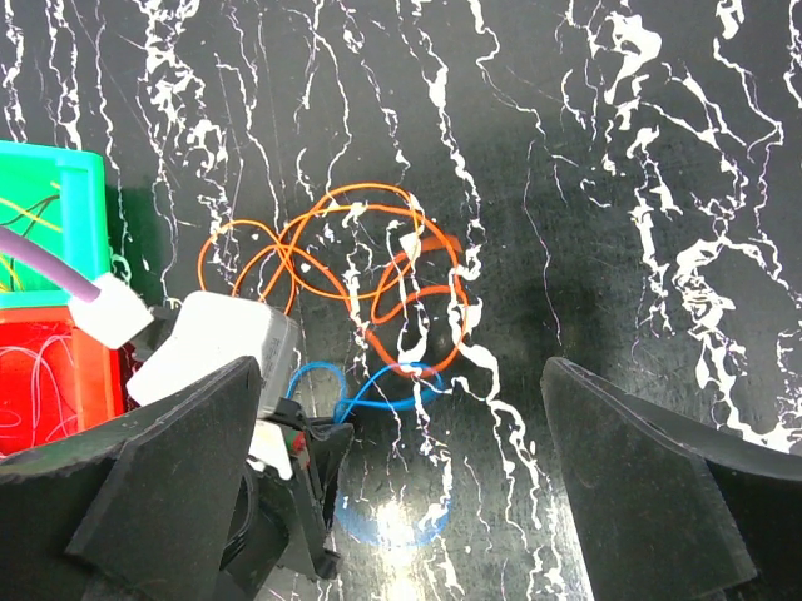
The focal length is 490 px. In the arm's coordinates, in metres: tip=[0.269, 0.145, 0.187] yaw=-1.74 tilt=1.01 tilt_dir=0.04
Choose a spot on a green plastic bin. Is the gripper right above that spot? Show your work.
Green plastic bin: pixel (34, 172)
Going straight down, the gripper lands at: (487, 363)
Offset right in the picture ~ -0.347 m
Offset up in the picture ~ 0.151 m
Picture right, in the arm's axes = (cos(yaw), sin(yaw)) = (cos(-1.74), sin(-1.74)) = (-0.168, -0.986)
Picture up, in the arm's axes = (-sin(yaw), cos(yaw)) = (0.986, -0.168)
Move = offset right * picture right + offset up * picture up = -0.347 * (-0.168, -0.986) + 0.151 * (0.986, -0.168) = (0.207, 0.317) m
Goal = tip + move = (0.269, 0.145) + (0.207, 0.317) = (0.476, 0.462) m
Distance to move = sqrt(0.207**2 + 0.317**2) = 0.379 m
Lined up (within 0.02 m)? 0.379 >= 0.02, so no
